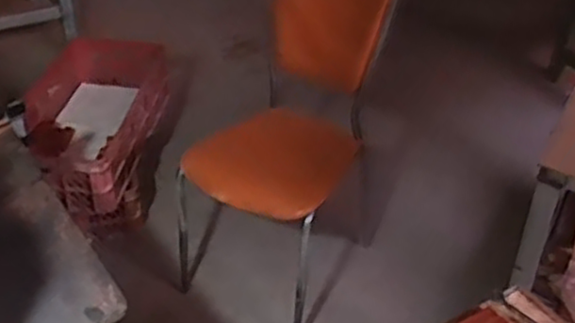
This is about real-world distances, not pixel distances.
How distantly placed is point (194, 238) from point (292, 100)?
19.86 inches

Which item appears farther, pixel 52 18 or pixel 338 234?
pixel 52 18

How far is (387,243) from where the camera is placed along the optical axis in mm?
2138

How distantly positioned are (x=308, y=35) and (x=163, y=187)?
0.84m

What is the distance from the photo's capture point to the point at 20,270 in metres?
1.28

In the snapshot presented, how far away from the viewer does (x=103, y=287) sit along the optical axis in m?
1.12

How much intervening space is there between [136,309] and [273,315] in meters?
0.41

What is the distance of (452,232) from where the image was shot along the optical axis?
2258 millimetres

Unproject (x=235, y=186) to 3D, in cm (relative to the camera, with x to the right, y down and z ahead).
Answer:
(-11.6, 5.6, 159.1)

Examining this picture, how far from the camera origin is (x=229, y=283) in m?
2.11

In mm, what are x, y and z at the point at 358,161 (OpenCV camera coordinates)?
(209, 0, 2060)

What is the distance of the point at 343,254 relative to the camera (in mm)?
2046

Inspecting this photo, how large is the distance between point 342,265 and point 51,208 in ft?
3.21

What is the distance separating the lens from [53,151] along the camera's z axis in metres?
1.98

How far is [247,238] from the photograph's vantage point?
208.3cm

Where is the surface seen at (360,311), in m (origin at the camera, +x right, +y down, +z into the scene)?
(0.207, 0.423, 2.005)

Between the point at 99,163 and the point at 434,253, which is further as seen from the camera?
the point at 434,253

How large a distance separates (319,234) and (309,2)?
671mm

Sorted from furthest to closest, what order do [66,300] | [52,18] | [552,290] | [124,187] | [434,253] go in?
1. [52,18]
2. [434,253]
3. [124,187]
4. [552,290]
5. [66,300]

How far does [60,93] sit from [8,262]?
1.09 m

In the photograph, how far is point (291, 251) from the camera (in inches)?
80.60

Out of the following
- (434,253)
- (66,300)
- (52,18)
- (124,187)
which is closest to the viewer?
(66,300)

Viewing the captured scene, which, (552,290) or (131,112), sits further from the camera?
(131,112)
